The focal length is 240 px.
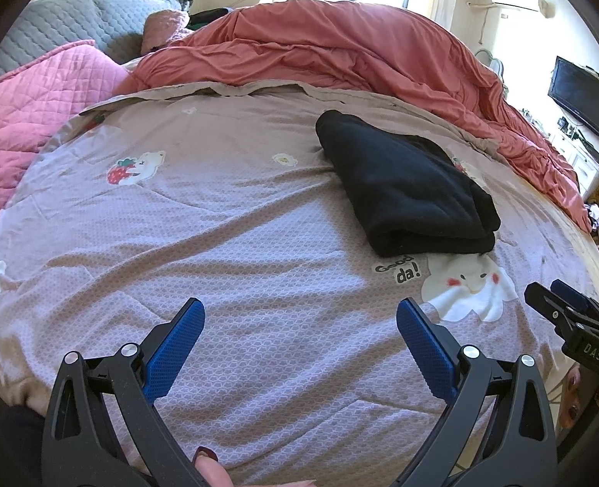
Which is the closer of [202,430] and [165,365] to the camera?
[165,365]

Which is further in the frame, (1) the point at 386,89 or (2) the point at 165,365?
(1) the point at 386,89

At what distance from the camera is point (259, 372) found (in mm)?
125

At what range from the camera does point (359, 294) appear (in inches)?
6.73

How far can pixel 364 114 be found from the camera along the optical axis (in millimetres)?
482

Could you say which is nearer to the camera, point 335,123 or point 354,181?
point 354,181

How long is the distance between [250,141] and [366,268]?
26.0 centimetres

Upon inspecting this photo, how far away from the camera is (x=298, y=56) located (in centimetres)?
50.6

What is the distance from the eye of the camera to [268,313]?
15.3 cm

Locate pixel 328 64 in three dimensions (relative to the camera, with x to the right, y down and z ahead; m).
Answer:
(0.083, -0.506, 0.532)

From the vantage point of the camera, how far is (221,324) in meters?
0.14

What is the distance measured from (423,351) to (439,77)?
85.5 cm

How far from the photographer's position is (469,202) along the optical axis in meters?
0.22

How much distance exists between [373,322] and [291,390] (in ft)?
0.25

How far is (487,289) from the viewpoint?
18.4cm

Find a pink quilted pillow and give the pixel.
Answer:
[45,103]

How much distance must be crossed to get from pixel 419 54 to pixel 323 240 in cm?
74.7

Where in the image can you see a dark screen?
(581, 95)

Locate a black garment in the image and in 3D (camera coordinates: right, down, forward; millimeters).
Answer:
(408, 191), at (102, -48, 203)

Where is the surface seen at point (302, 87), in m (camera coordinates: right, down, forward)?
(0.008, -0.392, 0.508)
